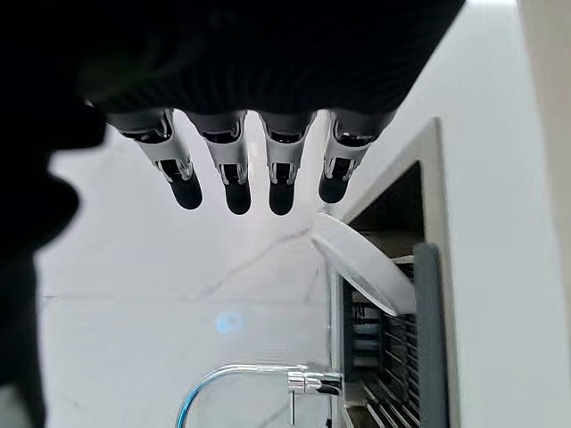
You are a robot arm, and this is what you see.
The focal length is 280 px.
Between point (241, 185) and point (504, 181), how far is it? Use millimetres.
About 128 millimetres
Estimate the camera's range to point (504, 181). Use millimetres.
About 137 millimetres
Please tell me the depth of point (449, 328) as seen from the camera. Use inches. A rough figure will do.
About 7 inches
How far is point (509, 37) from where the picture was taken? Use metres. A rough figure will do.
About 0.13 metres
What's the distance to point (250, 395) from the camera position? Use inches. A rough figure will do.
About 25 inches
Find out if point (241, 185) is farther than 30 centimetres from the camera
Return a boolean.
False
